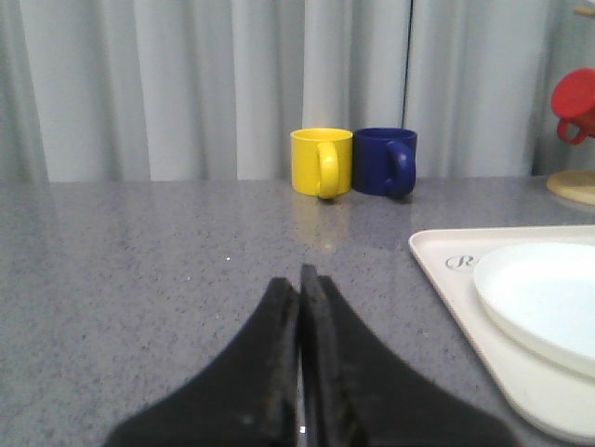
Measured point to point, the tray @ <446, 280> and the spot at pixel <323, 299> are 32.5 centimeters apart.
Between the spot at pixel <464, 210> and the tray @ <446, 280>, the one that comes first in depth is the tray @ <446, 280>.
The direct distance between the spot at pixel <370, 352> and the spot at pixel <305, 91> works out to 62.7 centimeters.
